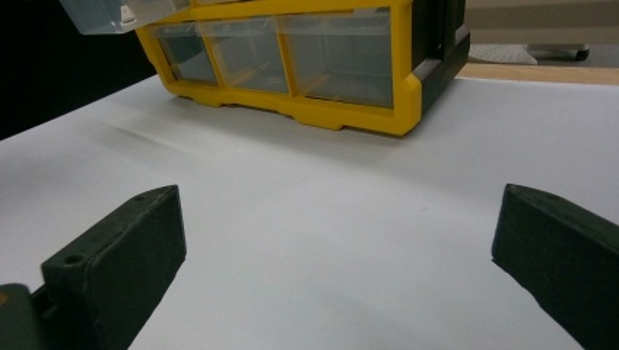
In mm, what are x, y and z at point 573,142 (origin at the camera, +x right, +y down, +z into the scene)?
(195, -24, 232)

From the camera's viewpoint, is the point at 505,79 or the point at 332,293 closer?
the point at 332,293

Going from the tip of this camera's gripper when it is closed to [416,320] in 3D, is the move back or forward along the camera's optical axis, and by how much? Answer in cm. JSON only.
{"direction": "forward", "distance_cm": 4.0}

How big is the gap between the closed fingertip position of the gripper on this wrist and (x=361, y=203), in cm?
11.7

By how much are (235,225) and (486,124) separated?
0.23 metres

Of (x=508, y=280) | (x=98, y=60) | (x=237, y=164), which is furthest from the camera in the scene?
(x=98, y=60)

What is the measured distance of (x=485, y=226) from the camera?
0.19 m

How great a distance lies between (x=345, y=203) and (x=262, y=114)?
0.19 metres

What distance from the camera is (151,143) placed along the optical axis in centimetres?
37.4

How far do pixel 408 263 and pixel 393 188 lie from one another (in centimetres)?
6.6

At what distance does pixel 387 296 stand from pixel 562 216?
0.11 meters

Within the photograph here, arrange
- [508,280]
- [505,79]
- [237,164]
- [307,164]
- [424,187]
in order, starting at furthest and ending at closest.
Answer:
[505,79]
[237,164]
[307,164]
[424,187]
[508,280]

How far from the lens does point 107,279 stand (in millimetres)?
62

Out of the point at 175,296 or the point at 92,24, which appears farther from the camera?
the point at 92,24

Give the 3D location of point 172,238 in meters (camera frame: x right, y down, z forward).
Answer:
(-0.037, 0.018, 0.087)

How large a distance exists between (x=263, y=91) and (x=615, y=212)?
0.32 metres

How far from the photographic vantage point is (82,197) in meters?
0.31

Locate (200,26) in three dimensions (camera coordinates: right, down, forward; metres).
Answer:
(-0.120, -0.165, 0.351)

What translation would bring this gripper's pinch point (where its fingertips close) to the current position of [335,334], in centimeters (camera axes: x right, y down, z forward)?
(0.4, 7.2, 4.3)

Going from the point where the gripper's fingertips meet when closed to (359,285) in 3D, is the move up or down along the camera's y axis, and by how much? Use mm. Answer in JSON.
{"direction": "down", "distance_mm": 54}

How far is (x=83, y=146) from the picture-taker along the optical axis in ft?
1.33

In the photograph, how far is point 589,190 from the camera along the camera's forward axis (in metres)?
0.19

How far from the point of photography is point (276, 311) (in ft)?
0.56

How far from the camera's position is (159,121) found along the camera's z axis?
42.3 centimetres

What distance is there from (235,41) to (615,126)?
0.35m

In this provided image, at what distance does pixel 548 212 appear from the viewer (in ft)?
0.24

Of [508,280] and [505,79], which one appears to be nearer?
[508,280]
